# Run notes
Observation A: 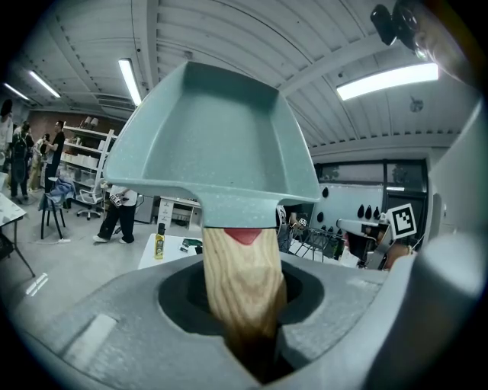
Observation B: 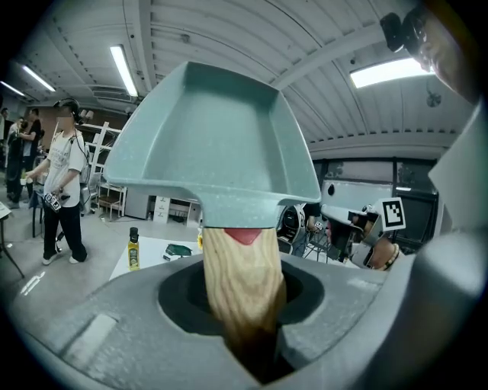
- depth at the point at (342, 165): 2.4 meters
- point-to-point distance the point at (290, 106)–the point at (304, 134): 1.0 meters
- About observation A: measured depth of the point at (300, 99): 1.5 meters
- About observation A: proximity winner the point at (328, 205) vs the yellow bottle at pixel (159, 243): the yellow bottle at pixel (159, 243)
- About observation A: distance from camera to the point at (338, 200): 2.4 meters
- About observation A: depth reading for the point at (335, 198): 2.5 meters
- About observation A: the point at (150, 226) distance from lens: 2.3 meters
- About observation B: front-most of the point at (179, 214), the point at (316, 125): the point at (316, 125)
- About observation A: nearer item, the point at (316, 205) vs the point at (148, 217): the point at (148, 217)
